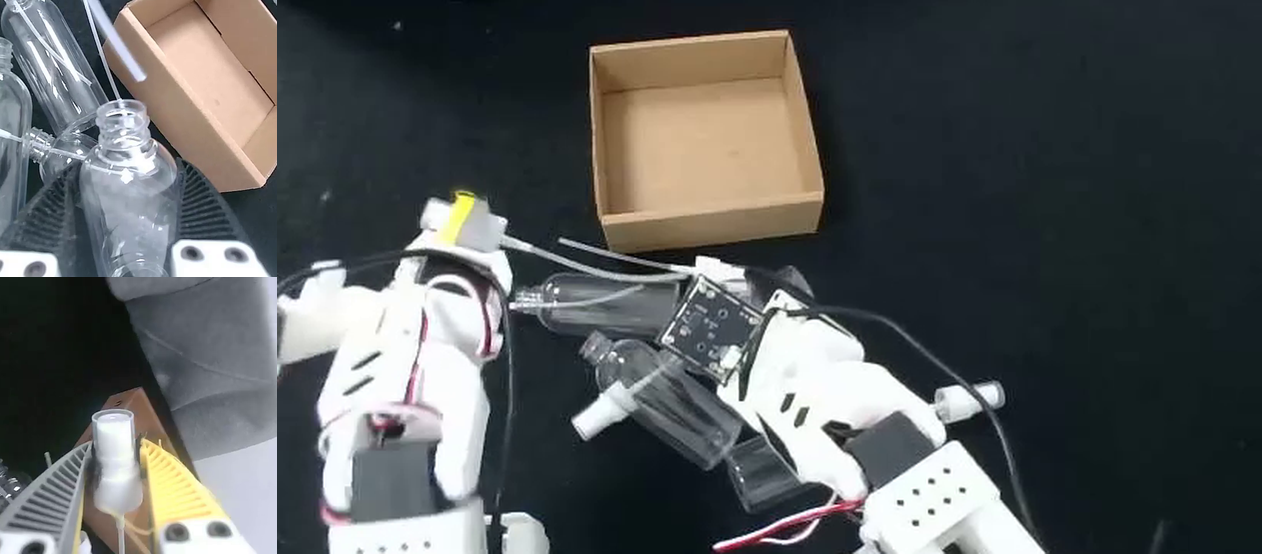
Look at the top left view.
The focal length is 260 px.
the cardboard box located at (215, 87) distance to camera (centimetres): 27
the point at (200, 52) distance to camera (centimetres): 27
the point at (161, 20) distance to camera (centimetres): 26
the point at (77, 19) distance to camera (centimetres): 22
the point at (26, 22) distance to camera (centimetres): 17
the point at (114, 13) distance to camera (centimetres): 24
